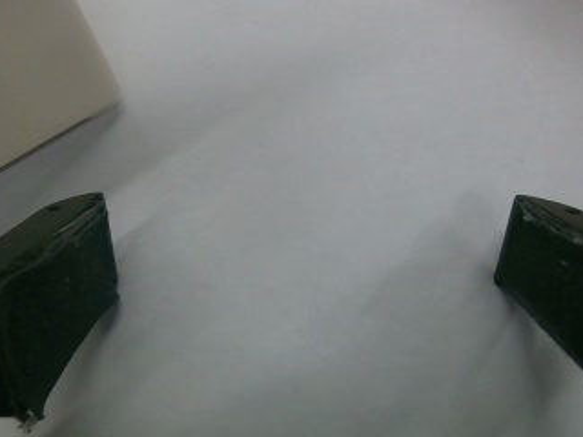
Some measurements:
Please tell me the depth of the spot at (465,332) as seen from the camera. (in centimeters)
9.3 centimeters

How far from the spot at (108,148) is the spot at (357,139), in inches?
2.5 inches

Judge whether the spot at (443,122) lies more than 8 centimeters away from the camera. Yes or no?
yes

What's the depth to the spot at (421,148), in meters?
0.107 meters

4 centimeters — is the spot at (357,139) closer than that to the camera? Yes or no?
no

